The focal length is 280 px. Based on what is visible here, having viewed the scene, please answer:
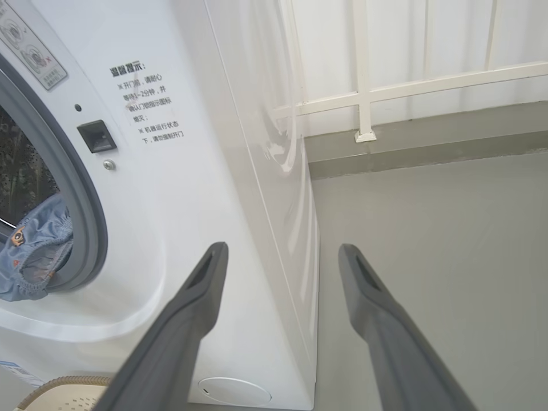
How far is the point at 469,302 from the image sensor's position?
0.467 meters

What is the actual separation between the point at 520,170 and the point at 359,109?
474 millimetres

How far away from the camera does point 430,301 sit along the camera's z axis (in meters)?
0.488

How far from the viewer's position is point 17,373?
45.4 centimetres

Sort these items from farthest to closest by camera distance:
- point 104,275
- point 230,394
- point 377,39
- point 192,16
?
point 377,39
point 230,394
point 104,275
point 192,16

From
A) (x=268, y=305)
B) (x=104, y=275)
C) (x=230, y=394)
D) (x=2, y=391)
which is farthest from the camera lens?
(x=2, y=391)

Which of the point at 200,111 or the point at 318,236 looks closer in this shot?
the point at 200,111

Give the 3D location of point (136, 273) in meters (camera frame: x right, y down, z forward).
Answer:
(-0.134, 0.066, 0.272)

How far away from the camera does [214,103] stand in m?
0.170

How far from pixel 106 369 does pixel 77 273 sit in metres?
0.166

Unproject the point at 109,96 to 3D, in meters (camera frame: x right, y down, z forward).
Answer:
(-0.094, -0.063, 0.160)

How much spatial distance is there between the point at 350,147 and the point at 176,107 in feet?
2.687

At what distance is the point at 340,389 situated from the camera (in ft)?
1.322

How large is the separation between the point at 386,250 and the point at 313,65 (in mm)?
586

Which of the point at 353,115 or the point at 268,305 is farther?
the point at 353,115

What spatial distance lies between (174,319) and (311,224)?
48.8 cm

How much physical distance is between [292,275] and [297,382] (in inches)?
4.68

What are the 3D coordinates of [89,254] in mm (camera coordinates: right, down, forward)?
(-178, 48, 269)

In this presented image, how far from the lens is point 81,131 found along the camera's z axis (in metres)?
0.192

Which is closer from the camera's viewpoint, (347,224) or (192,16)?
(192,16)

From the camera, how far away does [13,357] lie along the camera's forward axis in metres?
0.410

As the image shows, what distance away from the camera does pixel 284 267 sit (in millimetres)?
299

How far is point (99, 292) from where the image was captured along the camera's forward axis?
0.993ft
